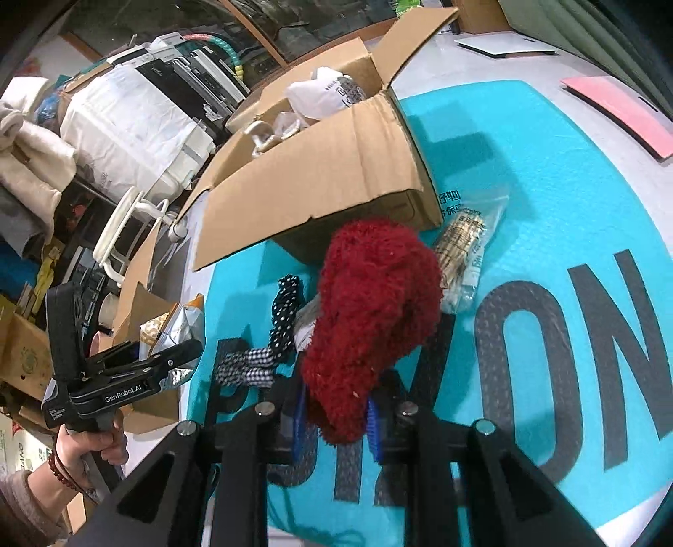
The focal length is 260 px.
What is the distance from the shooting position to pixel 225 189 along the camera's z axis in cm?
17.8

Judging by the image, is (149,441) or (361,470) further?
(149,441)

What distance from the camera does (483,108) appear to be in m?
0.26

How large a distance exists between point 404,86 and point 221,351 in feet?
2.07

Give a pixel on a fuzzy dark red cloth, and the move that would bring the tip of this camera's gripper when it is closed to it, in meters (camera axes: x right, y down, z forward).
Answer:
[374, 320], offset (0.013, -0.026, -0.041)

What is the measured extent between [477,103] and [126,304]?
769 millimetres

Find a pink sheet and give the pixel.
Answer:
[618, 114]

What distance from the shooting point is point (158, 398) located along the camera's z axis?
0.31 m

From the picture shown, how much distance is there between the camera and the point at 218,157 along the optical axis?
26.5 cm

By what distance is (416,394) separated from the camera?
0.598 ft

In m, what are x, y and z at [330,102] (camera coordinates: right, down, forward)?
(-0.003, -0.155, 0.172)

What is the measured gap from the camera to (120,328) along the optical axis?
43.2 centimetres

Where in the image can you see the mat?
(547, 177)

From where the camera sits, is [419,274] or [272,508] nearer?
[419,274]

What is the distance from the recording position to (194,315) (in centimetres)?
23.5

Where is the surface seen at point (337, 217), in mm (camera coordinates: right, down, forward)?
(3, -67, 229)

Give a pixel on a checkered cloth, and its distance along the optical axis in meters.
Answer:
(248,366), 0.265 meters

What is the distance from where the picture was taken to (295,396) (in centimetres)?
8.6

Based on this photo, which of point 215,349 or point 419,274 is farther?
point 215,349

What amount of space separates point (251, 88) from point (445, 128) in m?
1.59

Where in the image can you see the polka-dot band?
(286, 312)

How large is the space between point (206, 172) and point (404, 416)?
32.0cm
